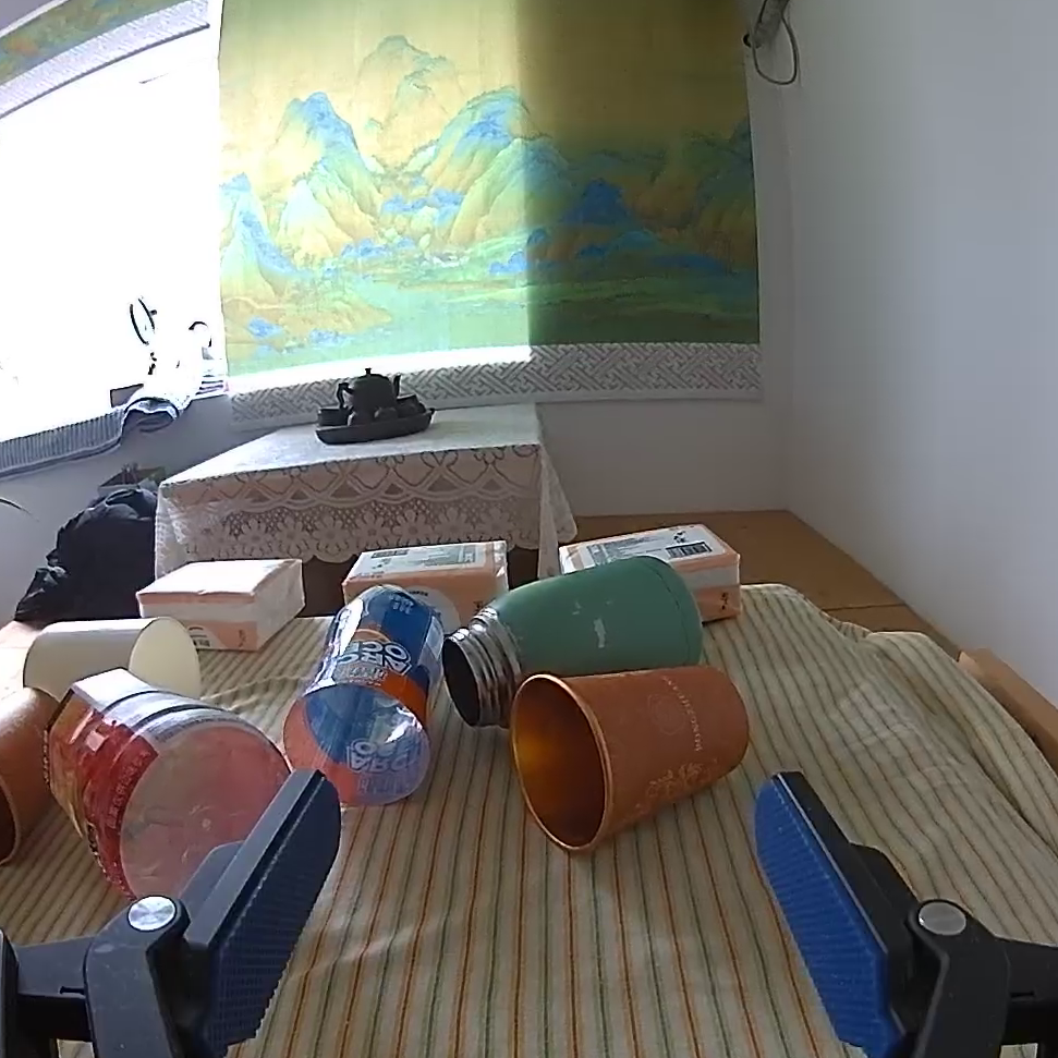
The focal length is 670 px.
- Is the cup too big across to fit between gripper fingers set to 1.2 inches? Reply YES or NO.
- YES
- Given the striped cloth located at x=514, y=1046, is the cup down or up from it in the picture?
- up
